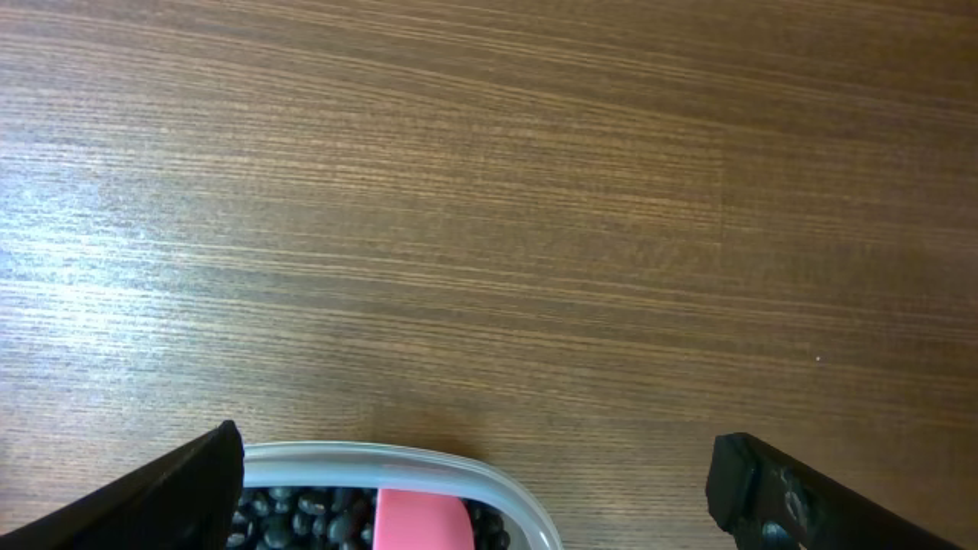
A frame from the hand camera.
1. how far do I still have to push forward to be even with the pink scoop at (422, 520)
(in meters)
about 0.048 m
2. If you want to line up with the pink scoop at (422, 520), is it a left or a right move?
left
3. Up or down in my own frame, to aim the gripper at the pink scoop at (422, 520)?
down
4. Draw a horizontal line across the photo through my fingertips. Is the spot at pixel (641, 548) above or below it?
below
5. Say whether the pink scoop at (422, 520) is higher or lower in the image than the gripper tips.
lower
